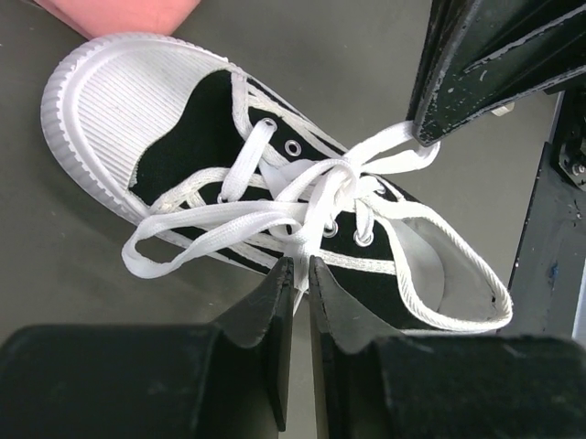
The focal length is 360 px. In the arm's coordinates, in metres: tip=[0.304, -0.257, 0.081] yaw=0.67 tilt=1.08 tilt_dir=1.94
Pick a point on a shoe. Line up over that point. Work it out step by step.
Shoe: pixel (171, 136)
Where the gripper would land: (300, 266)
Offset right in the image ≈ -0.050 m
Offset up in the image ≈ 0.056 m
Image right, in the arm's axes = (cos(yaw), sin(yaw)) = (cos(0.67), sin(0.67)) = (0.784, 0.621)
Image up, in the arm's axes = (-sin(yaw), cos(yaw)) = (-0.621, 0.784)
Move = offset right × image right + offset up × image up = -0.050 × (0.784, 0.621) + 0.056 × (-0.621, 0.784) = (-0.074, 0.013) m
New position = tip + move = (0.304, -0.257) + (-0.074, 0.013) = (0.230, -0.244) m
Length of the move = √((-0.074)² + 0.013²) = 0.075 m
Lined up already (within 0.02 m)? 0.075 ≥ 0.02, so no
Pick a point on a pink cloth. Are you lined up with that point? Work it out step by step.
Pink cloth: pixel (92, 17)
Where the gripper would land: (300, 266)
Offset right in the image ≈ -0.084 m
Offset up in the image ≈ 0.115 m
Image right, in the arm's axes = (cos(yaw), sin(yaw)) = (cos(0.67), sin(0.67)) = (0.784, 0.621)
Image up, in the arm's axes = (-sin(yaw), cos(yaw)) = (-0.621, 0.784)
Move = offset right × image right + offset up × image up = -0.084 × (0.784, 0.621) + 0.115 × (-0.621, 0.784) = (-0.137, 0.038) m
New position = tip + move = (0.304, -0.257) + (-0.137, 0.038) = (0.167, -0.219) m
Length of the move = √((-0.137)² + 0.038²) = 0.142 m
Lined up (within 0.02 m)? 0.142 ≥ 0.02, so no
